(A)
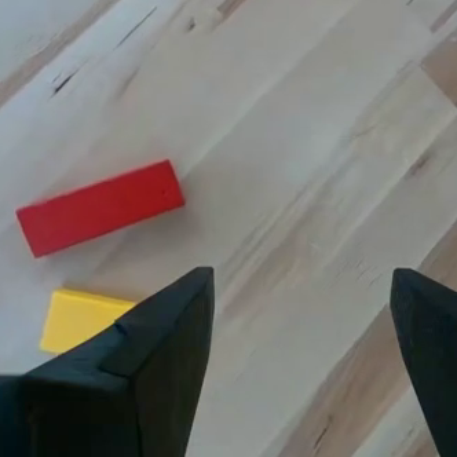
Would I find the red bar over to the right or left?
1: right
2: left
2: left
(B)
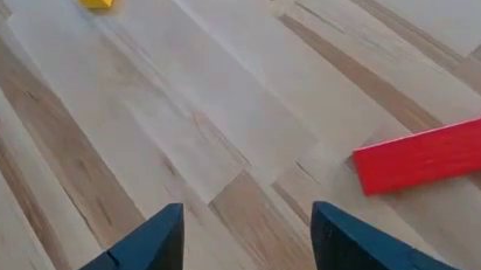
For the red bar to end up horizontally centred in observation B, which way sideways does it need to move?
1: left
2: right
1: left
